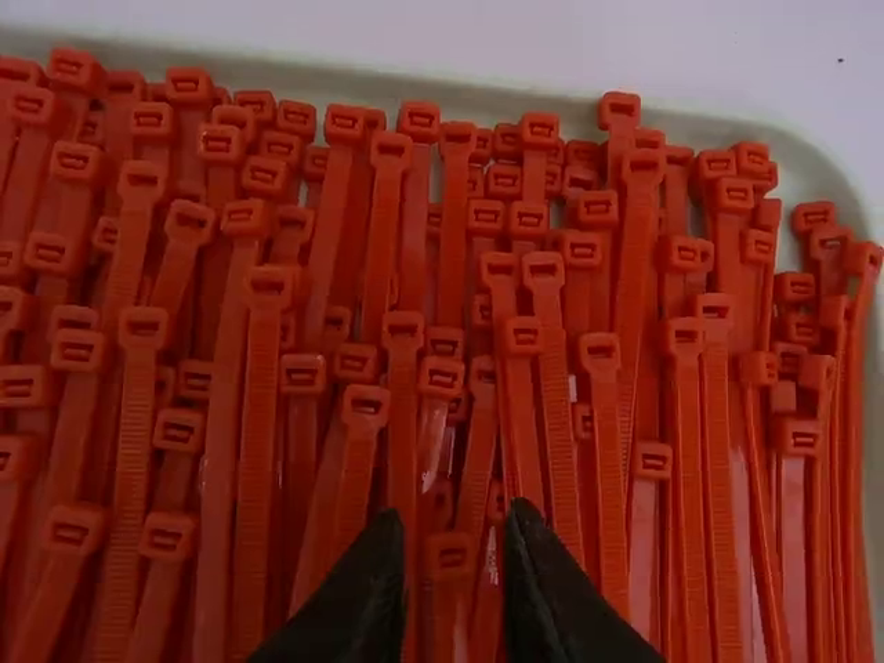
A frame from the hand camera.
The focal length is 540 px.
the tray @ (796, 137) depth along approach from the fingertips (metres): 0.082
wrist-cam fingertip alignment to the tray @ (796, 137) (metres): right 0.091; up 0.058
